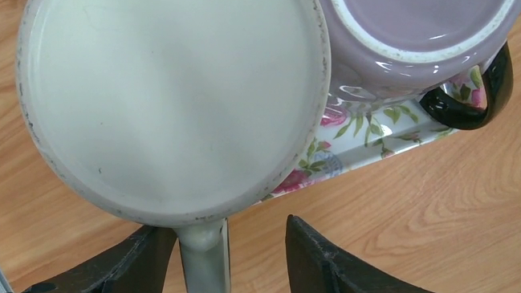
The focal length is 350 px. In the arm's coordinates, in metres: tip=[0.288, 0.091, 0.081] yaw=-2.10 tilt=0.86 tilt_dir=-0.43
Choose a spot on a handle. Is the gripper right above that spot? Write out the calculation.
Handle: at (205, 267)
Spot straight below the gripper: (226, 223)
Error right in the picture ≈ -0.005 m
Error up in the picture ≈ -0.013 m
Picture right, in the arm's axes = (cos(yaw), sin(yaw)) = (cos(-2.10), sin(-2.10)) = (-0.505, -0.863)
Picture up, in the arm's axes = (-sin(yaw), cos(yaw)) = (0.863, -0.505)
Move = error right × picture right + error up × picture up = -0.005 × (-0.505, -0.863) + (-0.013) × (0.863, -0.505) = (-0.009, 0.011) m
Goal = tip + move = (0.288, 0.091) + (-0.009, 0.011) = (0.279, 0.102) m
Distance to move = √((-0.009)² + 0.011²) = 0.014 m
Lined up (within 0.02 m)? 0.014 < 0.02, so yes
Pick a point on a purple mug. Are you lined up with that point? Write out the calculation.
Purple mug: at (422, 27)
Spot straight below the gripper: (226, 223)
Error right in the picture ≈ 0.073 m
Error up in the picture ≈ 0.076 m
Picture right, in the arm's axes = (cos(yaw), sin(yaw)) = (cos(-2.10), sin(-2.10)) = (-0.505, -0.863)
Picture up, in the arm's axes = (-sin(yaw), cos(yaw)) = (0.863, -0.505)
Move = error right × picture right + error up × picture up = 0.073 × (-0.505, -0.863) + 0.076 × (0.863, -0.505) = (0.029, -0.101) m
Goal = tip + move = (0.288, 0.091) + (0.029, -0.101) = (0.317, -0.010) m
Distance to move = √(0.029² + (-0.101)²) = 0.105 m
Lined up (within 0.02 m)? 0.105 ≥ 0.02, so no
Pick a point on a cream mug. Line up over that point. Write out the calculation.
Cream mug: at (173, 99)
Spot straight below the gripper: (226, 223)
Error right in the picture ≈ -0.012 m
Error up in the picture ≈ 0.045 m
Picture right, in the arm's axes = (cos(yaw), sin(yaw)) = (cos(-2.10), sin(-2.10)) = (-0.505, -0.863)
Picture up, in the arm's axes = (-sin(yaw), cos(yaw)) = (0.863, -0.505)
Move = error right × picture right + error up × picture up = -0.012 × (-0.505, -0.863) + 0.045 × (0.863, -0.505) = (0.045, -0.012) m
Goal = tip + move = (0.288, 0.091) + (0.045, -0.012) = (0.333, 0.079) m
Distance to move = √(0.045² + (-0.012)²) = 0.047 m
Lined up before the move (within 0.02 m)? 0.047 ≥ 0.02, so no
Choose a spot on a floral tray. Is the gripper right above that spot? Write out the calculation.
Floral tray: at (381, 140)
Spot straight below the gripper: (226, 223)
Error right in the picture ≈ 0.086 m
Error up in the picture ≈ 0.042 m
Picture right, in the arm's axes = (cos(yaw), sin(yaw)) = (cos(-2.10), sin(-2.10)) = (-0.505, -0.863)
Picture up, in the arm's axes = (-sin(yaw), cos(yaw)) = (0.863, -0.505)
Move = error right × picture right + error up × picture up = 0.086 × (-0.505, -0.863) + 0.042 × (0.863, -0.505) = (-0.007, -0.095) m
Goal = tip + move = (0.288, 0.091) + (-0.007, -0.095) = (0.281, -0.004) m
Distance to move = √((-0.007)² + (-0.095)²) = 0.095 m
Lined up (within 0.02 m)? 0.095 ≥ 0.02, so no
